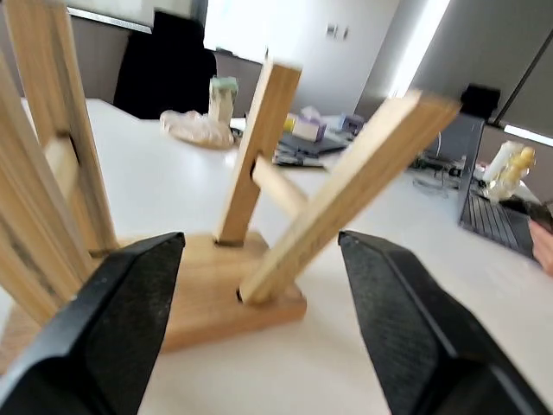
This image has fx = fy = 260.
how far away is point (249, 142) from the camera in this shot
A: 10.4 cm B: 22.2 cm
B: 22.2 cm

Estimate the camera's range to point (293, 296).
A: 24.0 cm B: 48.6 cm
A: 24.0 cm

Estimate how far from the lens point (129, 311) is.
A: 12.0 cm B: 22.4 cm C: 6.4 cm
C: 6.4 cm

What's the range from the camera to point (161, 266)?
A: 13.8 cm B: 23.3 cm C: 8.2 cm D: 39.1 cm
C: 8.2 cm

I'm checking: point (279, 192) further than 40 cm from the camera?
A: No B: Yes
A: No

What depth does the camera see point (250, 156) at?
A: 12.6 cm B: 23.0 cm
B: 23.0 cm

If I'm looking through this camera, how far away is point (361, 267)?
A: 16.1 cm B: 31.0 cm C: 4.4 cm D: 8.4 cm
D: 8.4 cm

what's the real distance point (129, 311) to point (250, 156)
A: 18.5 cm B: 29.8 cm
A: 18.5 cm

